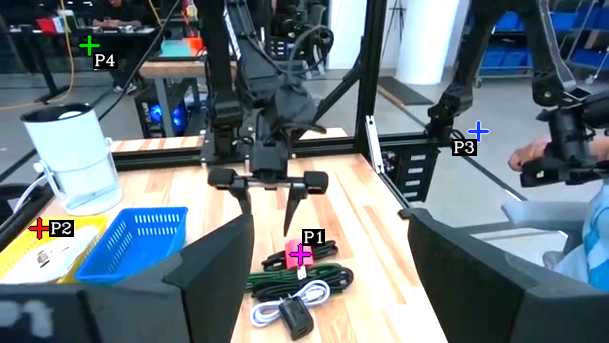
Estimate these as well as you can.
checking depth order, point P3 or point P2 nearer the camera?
Between point P3 and point P2, the one closer to the camera is point P2.
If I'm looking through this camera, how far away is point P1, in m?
The depth of point P1 is 0.45m.
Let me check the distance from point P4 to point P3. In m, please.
Measured point to point, point P4 and point P3 are 4.99m apart.
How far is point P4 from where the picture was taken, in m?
Point P4 lies at roughly 4.06m from the camera.
